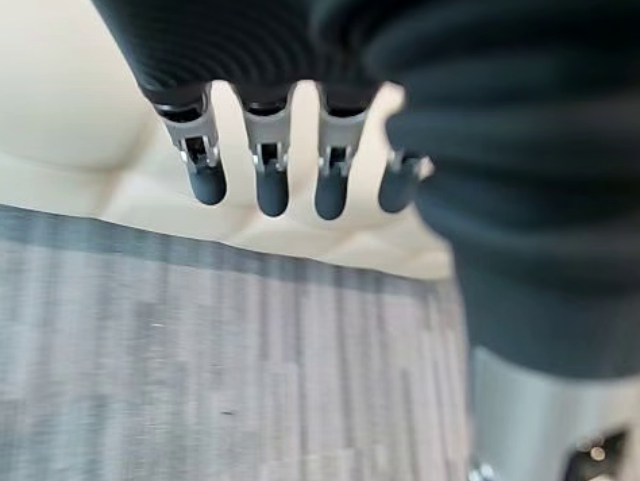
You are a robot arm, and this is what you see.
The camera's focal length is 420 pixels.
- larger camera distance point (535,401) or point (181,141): point (181,141)
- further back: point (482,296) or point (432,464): point (432,464)
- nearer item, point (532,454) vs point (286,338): point (532,454)
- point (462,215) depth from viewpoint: 6 centimeters
